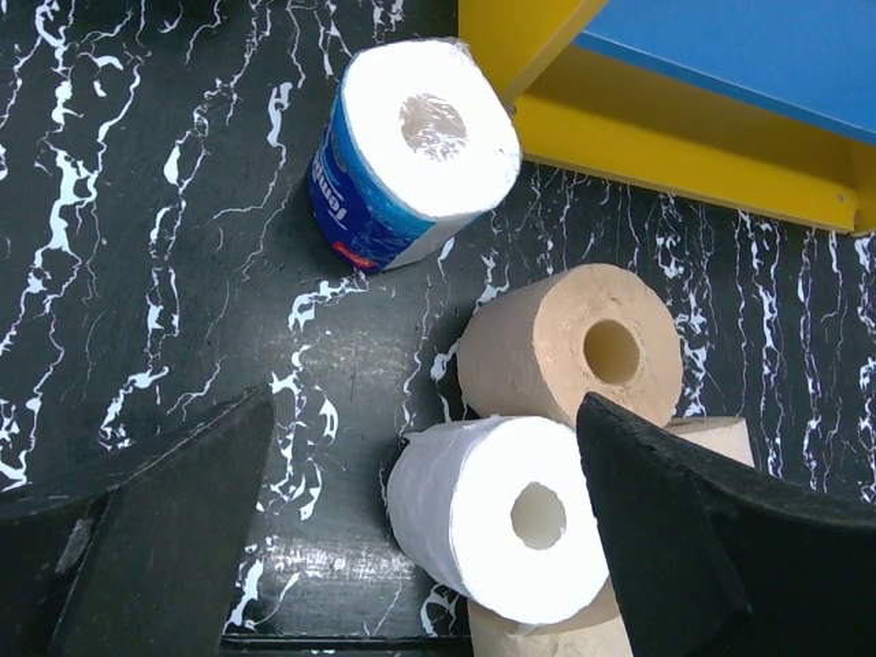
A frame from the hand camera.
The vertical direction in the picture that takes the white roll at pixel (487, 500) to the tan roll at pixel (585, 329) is up.
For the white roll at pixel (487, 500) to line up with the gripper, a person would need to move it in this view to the left.
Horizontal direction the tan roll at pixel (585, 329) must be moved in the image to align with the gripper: left.
